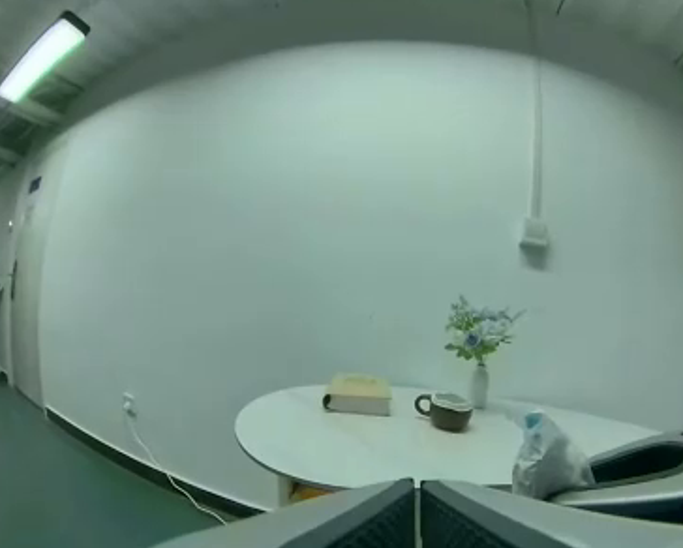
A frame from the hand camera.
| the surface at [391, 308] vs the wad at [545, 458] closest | the wad at [545, 458] |
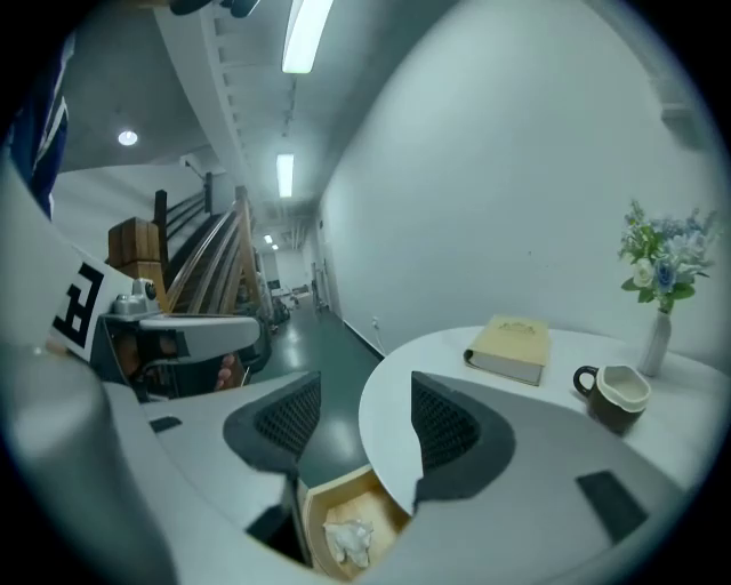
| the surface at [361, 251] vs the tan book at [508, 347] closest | the tan book at [508, 347] |
